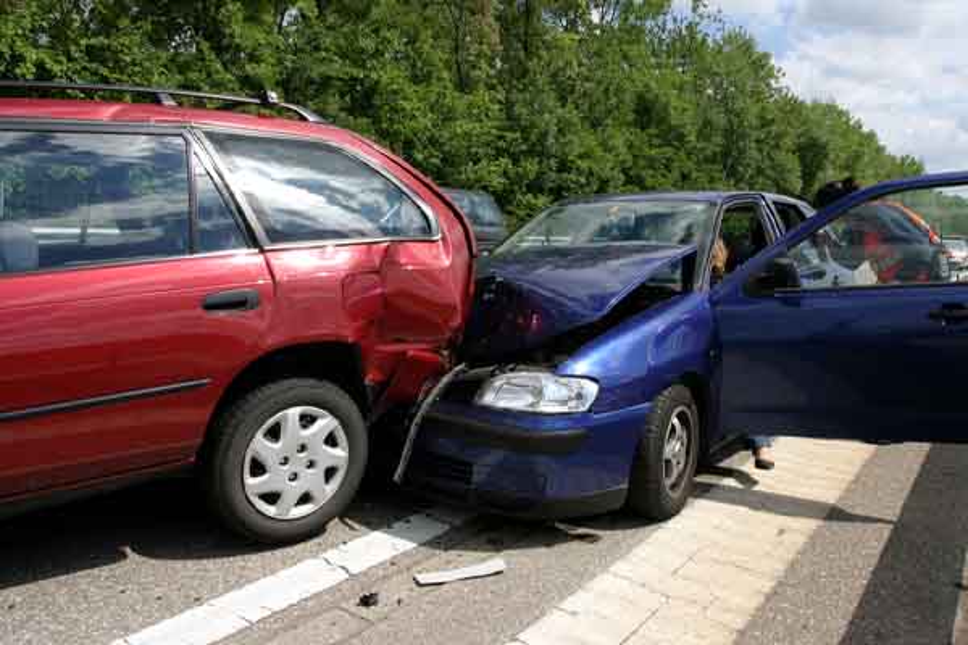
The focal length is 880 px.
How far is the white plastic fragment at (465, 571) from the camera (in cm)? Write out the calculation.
Endpoints: (415, 583), (506, 564)
Actual size ≈ 37.0 cm
Size in the image = √((506 - 415)² + (583 - 564)²) = 93 px
Depth = focal length × actual size / size in the image = 880 × 37.0 / 93 = 350.1 cm
